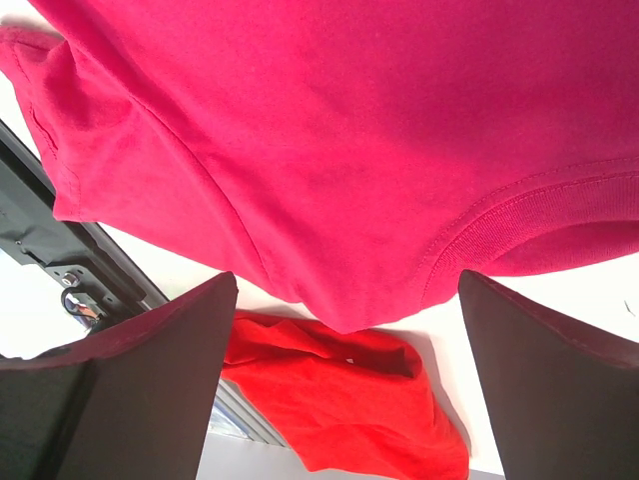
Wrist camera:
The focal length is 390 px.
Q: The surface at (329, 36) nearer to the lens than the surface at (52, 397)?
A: no
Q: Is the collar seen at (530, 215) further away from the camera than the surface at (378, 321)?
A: no
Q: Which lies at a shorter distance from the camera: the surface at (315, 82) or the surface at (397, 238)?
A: the surface at (315, 82)
